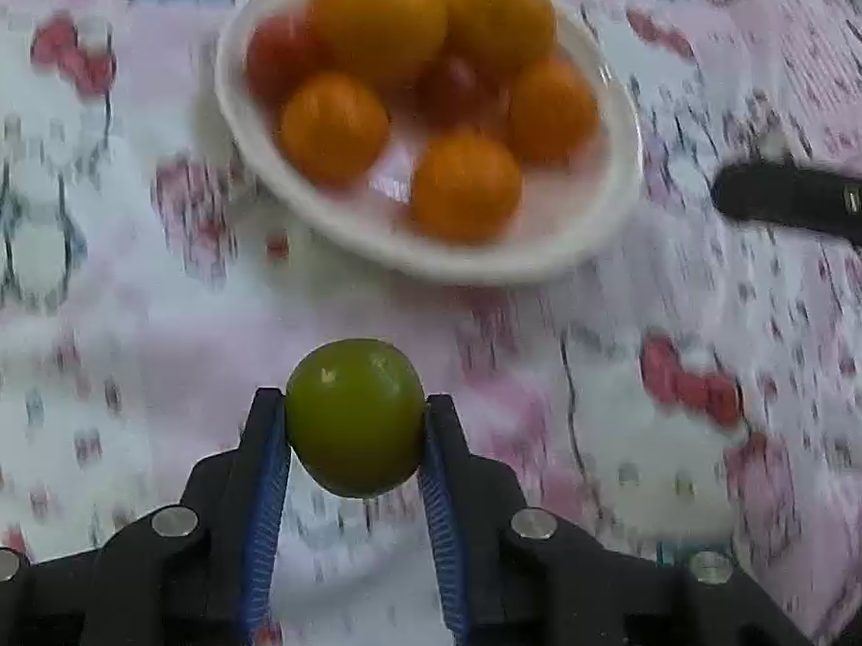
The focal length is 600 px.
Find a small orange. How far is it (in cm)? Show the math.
Position in the image: (468, 182)
Endpoints: (417, 165), (513, 213)
Size in the image = √((513 - 417)² + (213 - 165)²) = 107 px
Real size ≈ 4.2 cm
Distance from the camera = focal length × real size / size in the image = 600 × 4.2 / 107 = 23.6 cm
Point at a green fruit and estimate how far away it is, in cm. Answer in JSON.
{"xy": [355, 400], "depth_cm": 11.2}
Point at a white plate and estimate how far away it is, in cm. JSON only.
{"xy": [569, 213], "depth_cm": 24.4}
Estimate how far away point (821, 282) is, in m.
0.263
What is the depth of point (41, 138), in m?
0.203
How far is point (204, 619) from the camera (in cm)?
6.6
